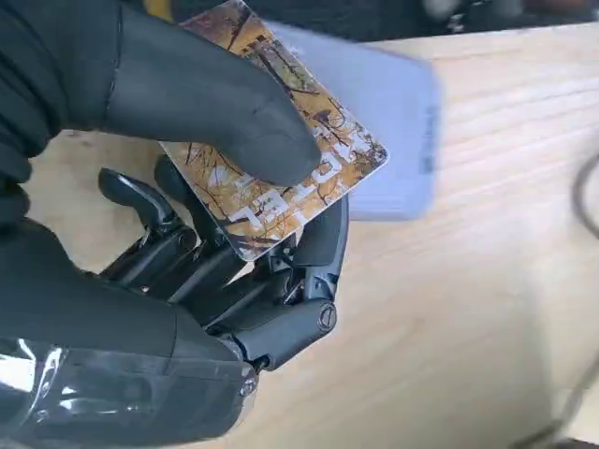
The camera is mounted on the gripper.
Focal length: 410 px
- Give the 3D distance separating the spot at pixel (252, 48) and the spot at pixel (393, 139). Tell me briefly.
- Best guess: 10.0cm.
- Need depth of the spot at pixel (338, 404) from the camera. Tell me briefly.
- That's 24.5cm.
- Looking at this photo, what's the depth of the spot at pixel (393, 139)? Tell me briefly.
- Roughly 20.6cm.
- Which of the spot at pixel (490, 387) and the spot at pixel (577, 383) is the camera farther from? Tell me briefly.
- The spot at pixel (577, 383) is deeper.
